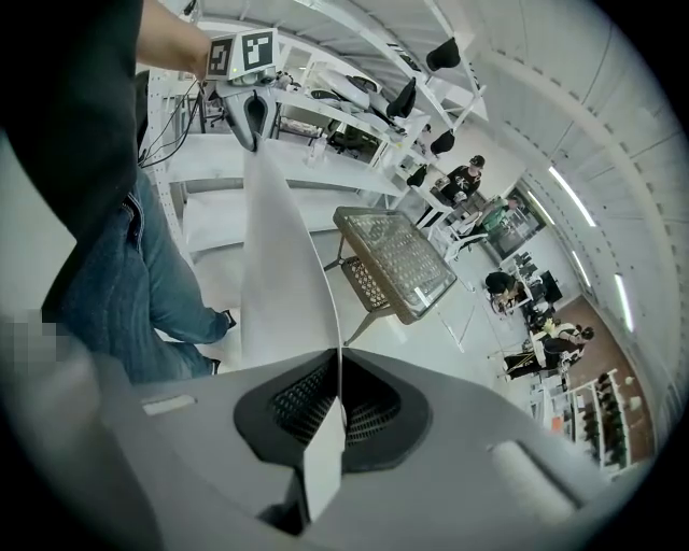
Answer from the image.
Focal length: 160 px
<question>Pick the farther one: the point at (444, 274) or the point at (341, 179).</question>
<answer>the point at (341, 179)</answer>
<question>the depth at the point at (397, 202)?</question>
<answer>1.687 meters</answer>
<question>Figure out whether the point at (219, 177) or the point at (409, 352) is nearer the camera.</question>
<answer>the point at (219, 177)</answer>
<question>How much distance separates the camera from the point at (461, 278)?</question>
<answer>2.378 meters</answer>
